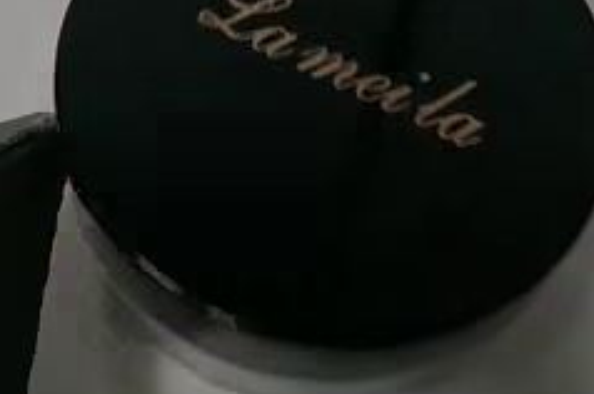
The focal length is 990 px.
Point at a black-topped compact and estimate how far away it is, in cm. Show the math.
Position in the image: (335, 108)
Edge pixels: (79, 193), (588, 9)
Size in pixels = √((588 - 79)² + (193 - 9)²) = 541 px
Actual size ≈ 5.1 cm
Depth = focal length · actual size / size in pixels = 990 · 5.1 / 541 = 9.3 cm
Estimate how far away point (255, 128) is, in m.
0.09
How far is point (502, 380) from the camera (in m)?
0.11
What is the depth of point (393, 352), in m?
0.09
